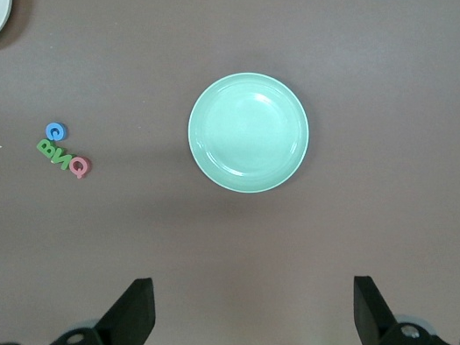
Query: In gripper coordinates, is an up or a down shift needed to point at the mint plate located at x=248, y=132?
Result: Up.
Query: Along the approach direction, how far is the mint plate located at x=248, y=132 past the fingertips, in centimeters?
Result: Roughly 42.6 centimeters.
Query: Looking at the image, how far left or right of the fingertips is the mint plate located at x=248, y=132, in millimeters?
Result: Left: 33 millimeters.
